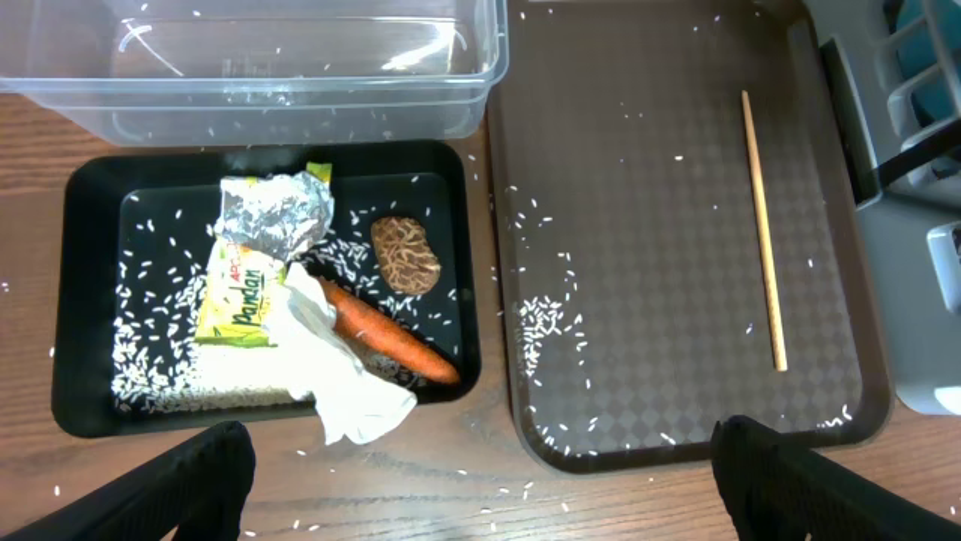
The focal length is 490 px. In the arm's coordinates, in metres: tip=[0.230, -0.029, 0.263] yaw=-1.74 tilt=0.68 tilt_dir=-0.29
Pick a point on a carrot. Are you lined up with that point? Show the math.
Carrot: pixel (365, 325)
Spot straight below the gripper: (446, 396)
Gap right in the image ≈ -0.057 m
Gap up in the image ≈ 0.048 m
Image right, in the arm's axes = (cos(yaw), sin(yaw)) = (cos(-1.74), sin(-1.74)) = (-0.168, -0.986)
Image up, in the arm's axes = (-sin(yaw), cos(yaw)) = (0.986, -0.168)
Move = gap right · image right + gap up · image up = -0.057 · (-0.168, -0.986) + 0.048 · (0.986, -0.168) = (0.057, 0.048) m
Goal = tip + move = (0.230, -0.029) + (0.057, 0.048) = (0.287, 0.019) m
Length of the move = √(0.057² + 0.048²) = 0.075 m
Lined up (within 0.02 m)? 0.075 ≥ 0.02, so no
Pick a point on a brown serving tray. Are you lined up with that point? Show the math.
Brown serving tray: pixel (619, 149)
Spot straight below the gripper: (446, 396)
Gap right in the image ≈ 0.139 m
Gap up in the image ≈ 0.200 m
Image right, in the arm's axes = (cos(yaw), sin(yaw)) = (cos(-1.74), sin(-1.74)) = (-0.168, -0.986)
Image up, in the arm's axes = (-sin(yaw), cos(yaw)) = (0.986, -0.168)
Move = gap right · image right + gap up · image up = 0.139 · (-0.168, -0.986) + 0.200 · (0.986, -0.168) = (0.174, -0.171) m
Goal = tip + move = (0.230, -0.029) + (0.174, -0.171) = (0.404, -0.200) m
Length of the move = √(0.174² + (-0.171)²) = 0.244 m
Lined up (within 0.02 m)? 0.244 ≥ 0.02, so no
